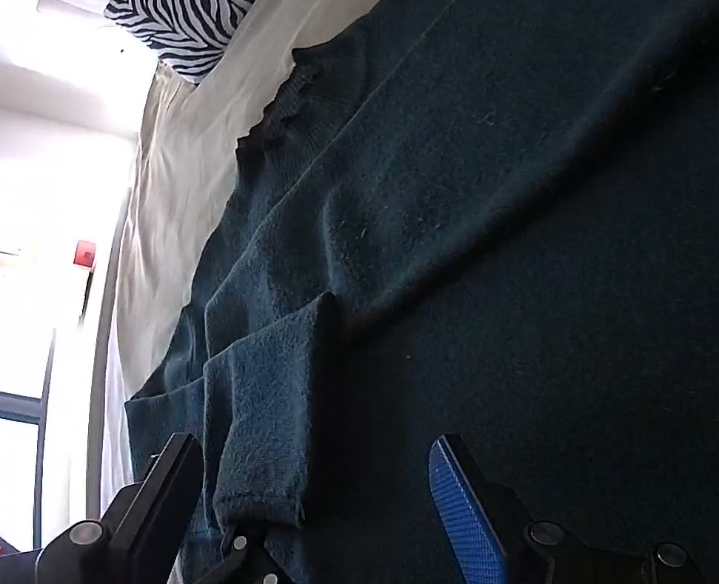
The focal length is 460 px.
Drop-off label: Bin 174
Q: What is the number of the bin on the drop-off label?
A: Bin 174
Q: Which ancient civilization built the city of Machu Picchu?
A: The Inca built Machu Picchu.
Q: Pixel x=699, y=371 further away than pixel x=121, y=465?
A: no
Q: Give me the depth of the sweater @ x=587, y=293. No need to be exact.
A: 5 in
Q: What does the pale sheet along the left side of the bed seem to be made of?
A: It seems to be made of a soft woven fabric, such as cotton.
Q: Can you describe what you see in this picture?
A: A dark teal knitted garment with a folded sleeve lies on a bed with a pale sheet, with your gripper's fingers at the bottom, a zebra-print cushion at the top and a bright window area on the left.
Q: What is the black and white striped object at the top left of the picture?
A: It looks like a zebra-print pillow or cushion.
